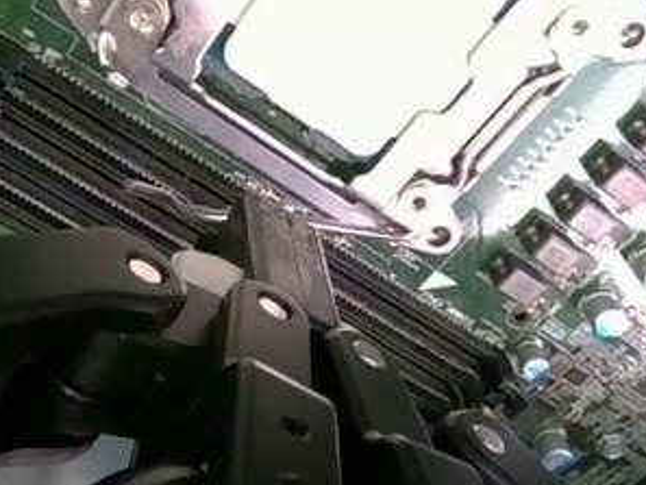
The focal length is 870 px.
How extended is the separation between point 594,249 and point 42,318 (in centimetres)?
14.7

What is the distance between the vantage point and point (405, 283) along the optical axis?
21.0cm

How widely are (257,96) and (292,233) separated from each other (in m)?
0.036

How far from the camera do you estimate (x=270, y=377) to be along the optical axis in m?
0.100

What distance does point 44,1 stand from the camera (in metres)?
0.168

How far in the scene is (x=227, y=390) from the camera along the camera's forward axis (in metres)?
0.097

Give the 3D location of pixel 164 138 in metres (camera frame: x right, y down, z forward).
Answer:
(-0.034, -0.022, 0.185)

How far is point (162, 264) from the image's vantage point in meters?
0.116

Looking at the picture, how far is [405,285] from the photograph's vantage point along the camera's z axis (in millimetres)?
210

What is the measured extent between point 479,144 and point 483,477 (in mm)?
89

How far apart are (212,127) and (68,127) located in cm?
3.1

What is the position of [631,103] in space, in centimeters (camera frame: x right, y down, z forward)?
(6.3, -2.9, 19.1)

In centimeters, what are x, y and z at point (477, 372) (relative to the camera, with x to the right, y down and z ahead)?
(3.8, 3.3, 22.0)

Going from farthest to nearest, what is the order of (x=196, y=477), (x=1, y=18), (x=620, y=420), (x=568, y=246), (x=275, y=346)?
(x=620, y=420), (x=568, y=246), (x=1, y=18), (x=275, y=346), (x=196, y=477)

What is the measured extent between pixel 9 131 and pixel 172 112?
0.114 feet

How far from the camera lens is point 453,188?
0.629 ft

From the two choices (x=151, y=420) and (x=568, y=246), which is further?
(x=568, y=246)

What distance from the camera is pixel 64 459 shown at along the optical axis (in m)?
0.110

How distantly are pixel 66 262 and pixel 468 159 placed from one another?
0.106 m

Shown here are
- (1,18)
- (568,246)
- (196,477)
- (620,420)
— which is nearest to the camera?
(196,477)

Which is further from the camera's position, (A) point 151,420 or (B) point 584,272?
(B) point 584,272

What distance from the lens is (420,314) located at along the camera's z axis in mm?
210

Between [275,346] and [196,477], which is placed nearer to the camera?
[196,477]
